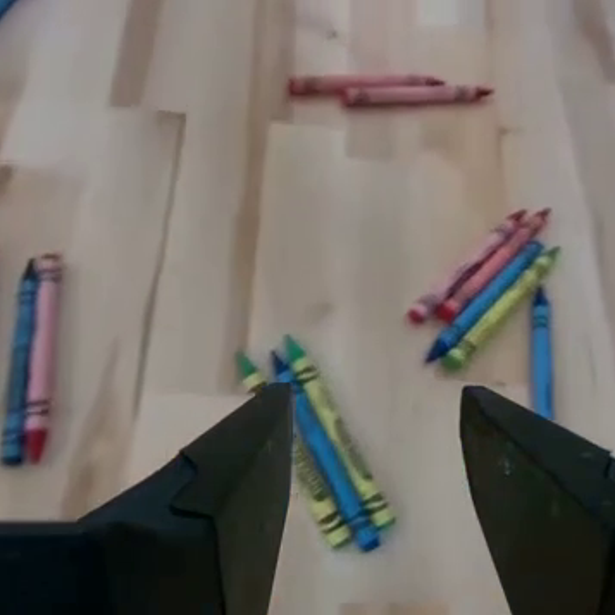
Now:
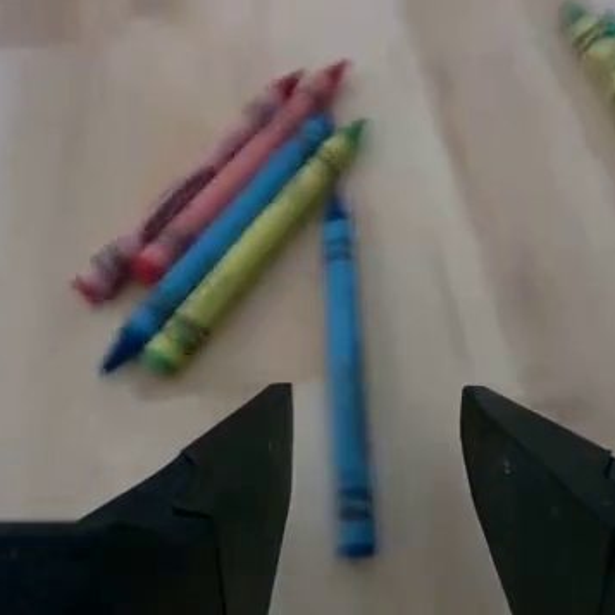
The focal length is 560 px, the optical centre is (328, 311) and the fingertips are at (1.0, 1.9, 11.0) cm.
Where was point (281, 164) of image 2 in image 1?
[515, 266]
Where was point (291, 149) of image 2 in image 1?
[520, 258]
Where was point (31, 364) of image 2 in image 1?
[388, 350]
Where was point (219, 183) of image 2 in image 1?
[483, 272]
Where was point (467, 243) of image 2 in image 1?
[605, 330]
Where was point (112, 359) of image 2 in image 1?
[431, 356]
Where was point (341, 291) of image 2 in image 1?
[543, 345]
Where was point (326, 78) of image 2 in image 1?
[539, 218]
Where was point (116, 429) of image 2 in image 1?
[431, 392]
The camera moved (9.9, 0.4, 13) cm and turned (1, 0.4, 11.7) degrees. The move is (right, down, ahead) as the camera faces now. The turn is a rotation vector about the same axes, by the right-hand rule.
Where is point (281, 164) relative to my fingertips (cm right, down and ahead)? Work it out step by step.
Match in image 1: (515, 266)
Lens distortion: small
Without the rotation = (515, 266) rotated by (-1, -0.4, -11.7) degrees = (498, 239)
Parallax in x = 498 − 281 = 217 px
Pixels from centre = 498 − 328 = 170 px
Depth = (focal length × move right − pixels from centre × move ahead) / parallax = (560 × 9.9 − 170 × 13) / 217 = (5544 − 2210) / 217 = 3334 / 217 = 15.4 cm
Right of the camera = (x − centre x) × depth / focal length = (281 − 328) × 15.4 / 560 = -1.3 cm
Down from the camera = (y − centre y) × depth / focal length = (164 − 311) × 15.4 / 560 = -4.0 cm
Offset = (right, down, depth) − fingertips = (-1.3, -4.0, 15.4) − (1.0, 1.9, 11.0) = (-2.3, -5.9, 4.4) cm
Would closing now pinch that exact spot? no
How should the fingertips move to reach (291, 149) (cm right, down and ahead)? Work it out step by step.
Match in image 1: (520, 258)
Lens distortion: small
Without the rotation = (520, 258) rotated by (-1, -0.4, -11.7) degrees = (502, 231)
Parallax in x = 502 − 291 = 211 px
Pixels from centre = 502 − 328 = 174 px
Depth = (focal length × move right − pixels from centre × move ahead) / parallax = (560 × 9.9 − 174 × 13) / 211 = (5544 − 2262) / 211 = 3282 / 211 = 15.6 cm
Right of the camera = (x − centre x) × depth / focal length = (291 − 328) × 15.6 / 560 = -1.0 cm
Down from the camera = (y − centre y) × depth / focal length = (149 − 311) × 15.6 / 560 = -4.5 cm
Offset = (right, down, depth) − fingertips = (-1.0, -4.5, 15.6) − (1.0, 1.9, 11.0) = (-2.0, -6.4, 4.6) cm
Would closing now pinch that exact spot? no
